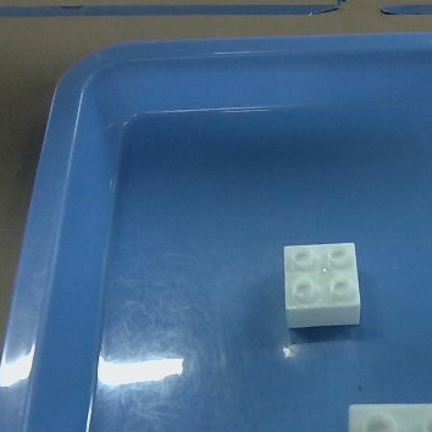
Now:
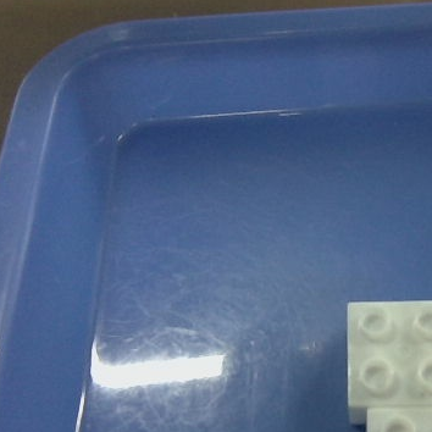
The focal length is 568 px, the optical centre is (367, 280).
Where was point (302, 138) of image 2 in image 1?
[259, 129]
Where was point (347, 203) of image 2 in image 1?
[290, 175]
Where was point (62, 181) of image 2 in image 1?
[90, 154]
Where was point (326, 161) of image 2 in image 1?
[276, 146]
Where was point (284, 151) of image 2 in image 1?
[246, 138]
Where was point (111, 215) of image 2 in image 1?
[121, 180]
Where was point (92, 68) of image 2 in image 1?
[108, 75]
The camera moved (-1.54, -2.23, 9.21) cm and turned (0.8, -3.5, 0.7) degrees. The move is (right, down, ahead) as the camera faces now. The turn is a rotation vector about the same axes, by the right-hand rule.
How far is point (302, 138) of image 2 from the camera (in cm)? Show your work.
Match in image 1: (259, 129)
Lens distortion: small
Corrected for the turn = (259, 129) rotated by (-0.8, 3.5, -0.7) degrees = (293, 140)
Parallax in x = 293 - 302 = -9 px, too small to triangulate
Depth by eye ≈ 22.8 cm
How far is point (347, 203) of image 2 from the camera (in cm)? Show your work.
Match in image 1: (290, 175)
Lens distortion: small
Corrected for the turn = (290, 175) rotated by (-0.8, 3.5, -0.7) degrees = (324, 185)
Parallax in x = 324 - 347 = -23 px
Pixels from centre = 324 - 367 = -43 px
Depth = (focal length × move right - pixels from centre × move ahead) / parallax = (568 × (-1.54) - (-43) × 9.21) / (-23) = (-874.72 - (-396.03)) / (-23) = -478.69 / (-23) = 20.8 cm
